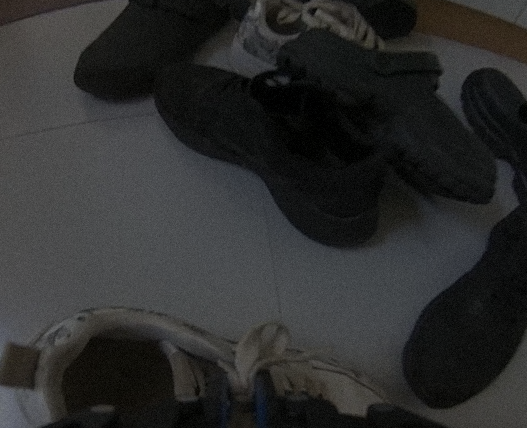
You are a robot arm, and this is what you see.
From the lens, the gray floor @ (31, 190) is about 0.394 m away.
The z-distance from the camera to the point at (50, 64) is 0.497 m.
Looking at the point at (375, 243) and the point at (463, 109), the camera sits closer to the point at (375, 243).
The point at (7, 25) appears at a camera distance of 0.554 m.
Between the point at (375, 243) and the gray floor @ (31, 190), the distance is 0.388 m.
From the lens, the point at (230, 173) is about 0.424 m away.
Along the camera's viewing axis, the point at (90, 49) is 0.422 m out.
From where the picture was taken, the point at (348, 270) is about 0.385 m away.
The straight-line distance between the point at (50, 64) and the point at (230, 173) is 0.343 m.
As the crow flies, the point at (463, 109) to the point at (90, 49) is 0.515 m.
